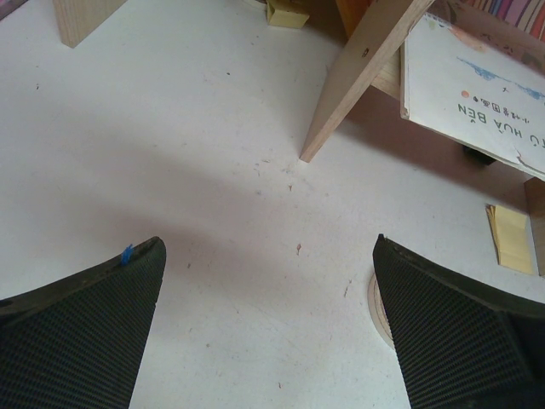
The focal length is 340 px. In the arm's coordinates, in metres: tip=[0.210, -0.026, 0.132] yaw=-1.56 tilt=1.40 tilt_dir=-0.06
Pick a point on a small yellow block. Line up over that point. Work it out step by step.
Small yellow block: at (284, 13)
Where the gripper would land: (213, 304)
Offset right in the image ≈ 0.057 m
Offset up in the image ≈ 0.362 m
Image right, in the arm's axes = (cos(yaw), sin(yaw)) = (cos(-1.56), sin(-1.56)) = (0.011, -1.000)
Image up, in the arm's axes = (-sin(yaw), cos(yaw)) = (1.000, 0.011)
Move = offset right × image right + offset up × image up = 0.057 × (0.011, -1.000) + 0.362 × (1.000, 0.011) = (0.363, -0.053) m
Target = tip + move = (0.210, -0.026) + (0.363, -0.053) = (0.573, -0.079) m
Distance to move = √(0.363² + (-0.053)²) = 0.367 m
Lined up before moving (within 0.02 m)? 0.367 ≥ 0.02, so no
